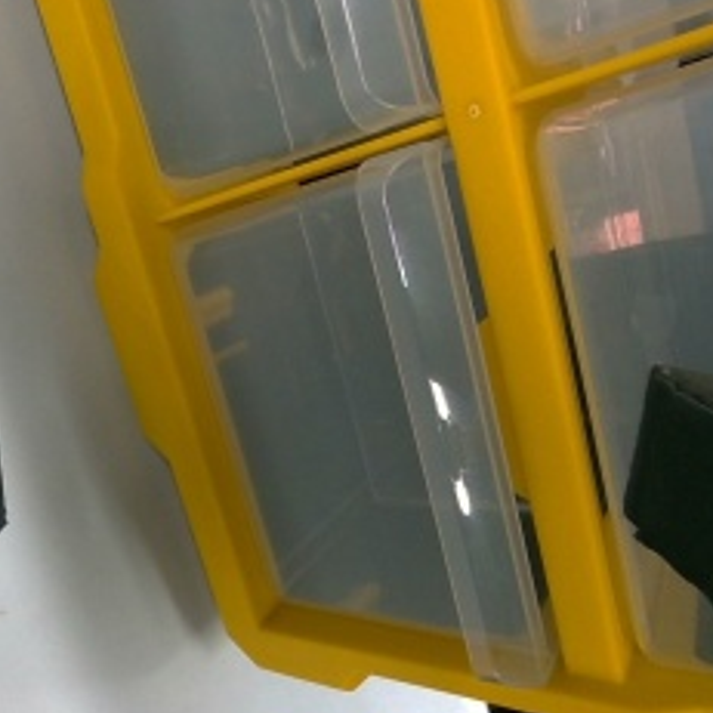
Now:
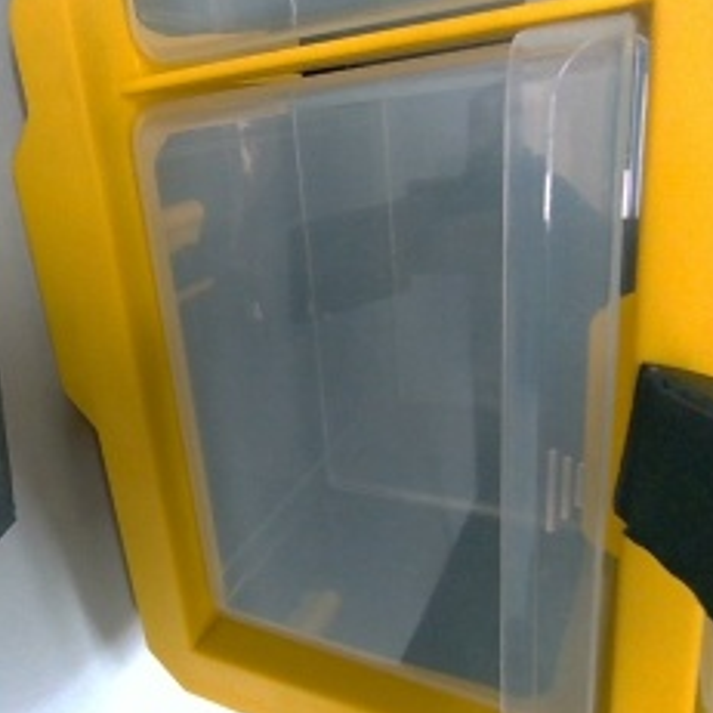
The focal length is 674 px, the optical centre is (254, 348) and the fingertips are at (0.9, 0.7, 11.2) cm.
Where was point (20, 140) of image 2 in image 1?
[96, 263]
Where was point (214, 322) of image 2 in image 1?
[251, 373]
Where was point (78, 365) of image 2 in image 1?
[150, 415]
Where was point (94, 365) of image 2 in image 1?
[161, 414]
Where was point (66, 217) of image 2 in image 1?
[129, 310]
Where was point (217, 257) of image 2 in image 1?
[249, 325]
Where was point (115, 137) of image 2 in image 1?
[157, 252]
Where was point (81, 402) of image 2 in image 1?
[156, 442]
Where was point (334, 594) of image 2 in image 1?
[377, 585]
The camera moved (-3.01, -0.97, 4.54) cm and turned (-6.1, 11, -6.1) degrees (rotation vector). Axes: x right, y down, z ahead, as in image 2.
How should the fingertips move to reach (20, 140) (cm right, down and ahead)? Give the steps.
Match in image 1: (96, 263)
Lens distortion: small
With the camera's turn undone = (96, 263) rotated by (6.1, -11, 6.1) degrees = (-39, 155)
Parallax in x = -39 - 20 = -59 px
Pixels from centre = -39 - 254 = -293 px
Depth = (focal length * move right - pixels from centre * move ahead) / parallax = (674 * (-3.01) - (-293) * 4.54) / (-59) = (-2028.74 - (-1330.22)) / (-59) = -698.52 / (-59) = 11.8 cm
Right of the camera = (x - centre x) * depth / focal length = (20 - 254) * 11.8 / 674 = -4.1 cm
Down from the camera = (y - centre y) * depth / focal length = (140 - 348) * 11.8 / 674 = -3.6 cm
Offset = (right, down, depth) - fingertips = (-4.1, -3.6, 11.8) - (0.9, 0.7, 11.2) = (-5.0, -4.3, 0.6) cm
Is that point where the fingertips would close? no
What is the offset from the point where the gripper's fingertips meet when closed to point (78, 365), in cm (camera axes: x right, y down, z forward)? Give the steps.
Match in image 1: (150, 415)
Lens distortion: small
With the camera's turn undone = (150, 415) rotated by (6.1, -11, 6.1) degrees = (10, 325)
Parallax in x = 10 - 78 = -68 px
Pixels from centre = 10 - 254 = -244 px
Depth = (focal length * move right - pixels from centre * move ahead) / parallax = (674 * (-3.01) - (-244) * 4.54) / (-68) = (-2028.74 - (-1107.76)) / (-68) = -920.98 / (-68) = 13.5 cm
Right of the camera = (x - centre x) * depth / focal length = (78 - 254) * 13.5 / 674 = -3.5 cm
Down from the camera = (y - centre y) * depth / focal length = (365 - 348) * 13.5 / 674 = 0.3 cm
Offset = (right, down, depth) - fingertips = (-3.5, 0.3, 13.5) - (0.9, 0.7, 11.2) = (-4.4, -0.4, 2.3) cm
Is that point where the fingertips would close? no
